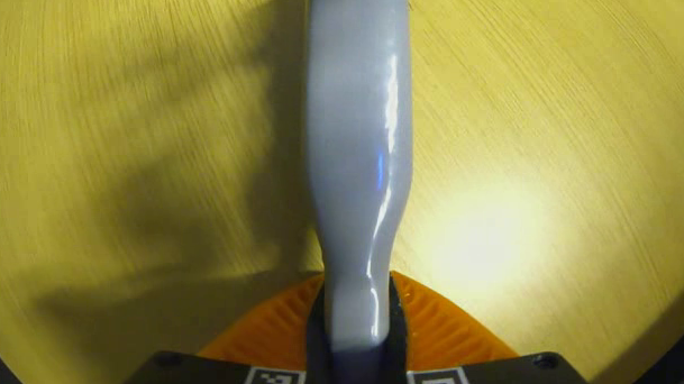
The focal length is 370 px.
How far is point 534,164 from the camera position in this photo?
166mm

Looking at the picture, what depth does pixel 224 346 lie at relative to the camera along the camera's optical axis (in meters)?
0.09

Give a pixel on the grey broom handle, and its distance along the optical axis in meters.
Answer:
(359, 99), 0.090 meters

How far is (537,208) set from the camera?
0.17 meters

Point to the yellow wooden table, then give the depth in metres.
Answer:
[114,78], 0.155 metres

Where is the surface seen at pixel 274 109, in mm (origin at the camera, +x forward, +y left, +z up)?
(160, 32, 43)

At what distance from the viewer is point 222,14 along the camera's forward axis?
0.516ft

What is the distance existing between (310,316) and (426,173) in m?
0.09

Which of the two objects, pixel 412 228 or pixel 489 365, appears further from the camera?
pixel 412 228

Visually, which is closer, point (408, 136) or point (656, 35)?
point (408, 136)

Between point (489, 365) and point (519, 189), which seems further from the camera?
point (519, 189)

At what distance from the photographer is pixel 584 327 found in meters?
0.17

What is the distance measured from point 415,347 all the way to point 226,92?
0.14 meters

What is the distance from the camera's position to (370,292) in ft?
0.33

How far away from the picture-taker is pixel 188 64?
0.16m

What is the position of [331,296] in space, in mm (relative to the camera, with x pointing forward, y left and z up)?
(103, 3, -36)

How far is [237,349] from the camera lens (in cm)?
9.2

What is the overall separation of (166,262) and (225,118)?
0.277 ft
